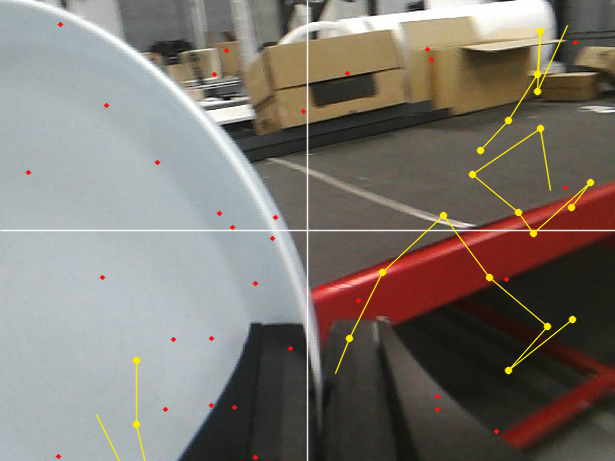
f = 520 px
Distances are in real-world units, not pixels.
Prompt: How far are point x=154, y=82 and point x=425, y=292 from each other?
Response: 72.7cm

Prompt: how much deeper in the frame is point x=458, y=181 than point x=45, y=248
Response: 82.5cm

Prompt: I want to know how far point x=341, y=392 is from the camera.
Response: 9.0cm

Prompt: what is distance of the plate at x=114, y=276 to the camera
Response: 16.0cm

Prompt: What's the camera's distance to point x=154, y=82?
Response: 11.4cm

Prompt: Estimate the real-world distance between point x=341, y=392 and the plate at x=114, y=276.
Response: 9.7cm

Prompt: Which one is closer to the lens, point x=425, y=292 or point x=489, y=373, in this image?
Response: Point x=425, y=292

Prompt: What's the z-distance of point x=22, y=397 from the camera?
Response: 16.8cm

